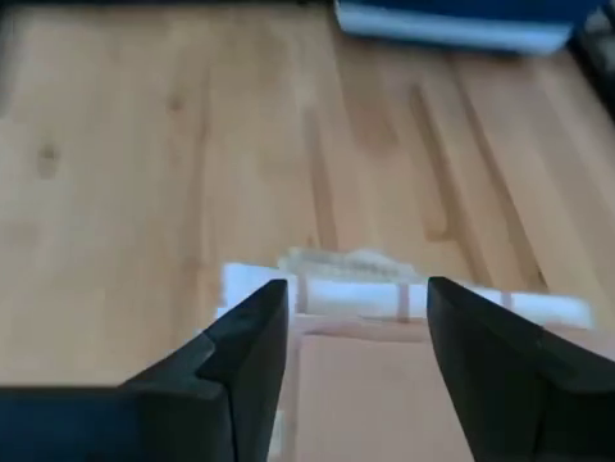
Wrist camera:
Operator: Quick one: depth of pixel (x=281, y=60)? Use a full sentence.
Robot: From the viewpoint of this photo, pixel (x=281, y=60) is 41.9cm away.
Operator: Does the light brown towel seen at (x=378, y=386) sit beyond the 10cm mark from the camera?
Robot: yes
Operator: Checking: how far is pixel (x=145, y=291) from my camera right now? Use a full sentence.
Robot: Pixel (x=145, y=291) appears at a camera distance of 30.0cm.
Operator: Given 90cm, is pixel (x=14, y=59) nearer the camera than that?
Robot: yes
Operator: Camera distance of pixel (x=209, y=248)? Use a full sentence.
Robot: The depth of pixel (x=209, y=248) is 31.8cm.
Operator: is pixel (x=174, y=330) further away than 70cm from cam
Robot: no
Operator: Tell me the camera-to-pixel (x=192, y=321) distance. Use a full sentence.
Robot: From the viewpoint of this photo, pixel (x=192, y=321) is 29.1cm away.
